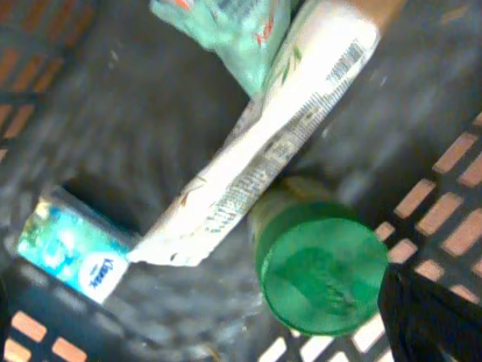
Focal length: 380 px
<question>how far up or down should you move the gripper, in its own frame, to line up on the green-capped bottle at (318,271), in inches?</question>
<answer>down by 2.6 inches</answer>
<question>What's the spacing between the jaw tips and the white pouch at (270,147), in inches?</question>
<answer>around 5.4 inches</answer>
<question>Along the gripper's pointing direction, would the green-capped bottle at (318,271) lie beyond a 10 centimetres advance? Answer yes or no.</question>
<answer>no</answer>
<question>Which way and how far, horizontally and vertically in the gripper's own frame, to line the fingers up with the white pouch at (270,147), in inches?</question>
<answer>right by 1.7 inches; down by 0.8 inches</answer>
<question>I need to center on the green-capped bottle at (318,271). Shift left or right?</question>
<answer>right</answer>
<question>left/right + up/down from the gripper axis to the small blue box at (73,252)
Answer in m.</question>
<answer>left by 0.081 metres; down by 0.098 metres</answer>
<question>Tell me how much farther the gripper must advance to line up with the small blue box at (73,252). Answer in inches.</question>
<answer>around 5.0 inches</answer>
